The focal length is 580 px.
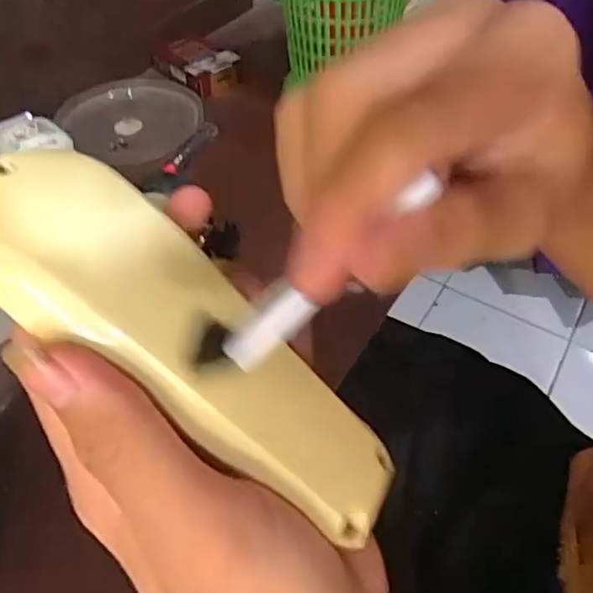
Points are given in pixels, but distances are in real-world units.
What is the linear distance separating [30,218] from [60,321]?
29 millimetres

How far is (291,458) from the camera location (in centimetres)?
15.6

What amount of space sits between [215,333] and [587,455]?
393mm

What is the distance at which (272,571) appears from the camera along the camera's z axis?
138 millimetres

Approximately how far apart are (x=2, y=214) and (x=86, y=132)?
39.3 centimetres

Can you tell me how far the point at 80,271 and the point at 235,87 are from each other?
48.5 centimetres

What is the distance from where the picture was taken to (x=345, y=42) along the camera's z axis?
18.44 inches

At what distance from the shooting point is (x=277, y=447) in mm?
155

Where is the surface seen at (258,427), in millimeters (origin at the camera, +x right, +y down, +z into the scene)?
(-9, 31, 153)

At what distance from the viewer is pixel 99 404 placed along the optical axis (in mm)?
136

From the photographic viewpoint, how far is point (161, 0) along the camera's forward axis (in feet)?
1.921

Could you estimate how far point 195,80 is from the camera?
555 mm

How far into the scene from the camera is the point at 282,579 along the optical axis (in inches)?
5.43

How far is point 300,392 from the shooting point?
16.2cm

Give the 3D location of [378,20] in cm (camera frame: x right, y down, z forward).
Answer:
(6.9, -23.3, 45.7)

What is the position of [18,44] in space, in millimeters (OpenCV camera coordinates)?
(-234, -214, 464)
